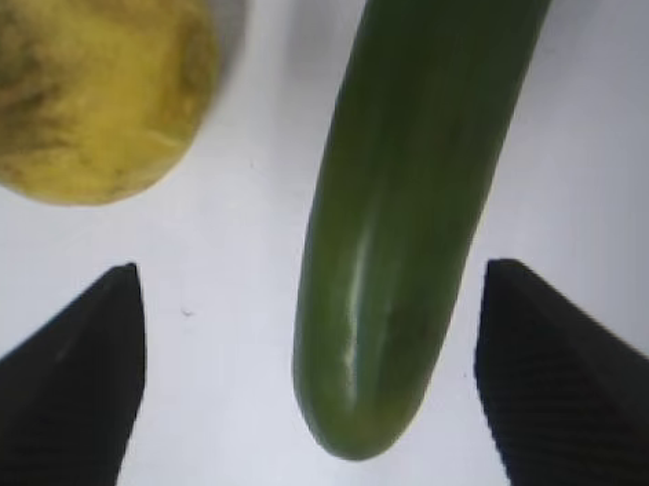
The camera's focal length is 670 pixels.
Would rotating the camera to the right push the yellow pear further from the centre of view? yes
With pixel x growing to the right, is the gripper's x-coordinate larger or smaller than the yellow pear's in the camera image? larger
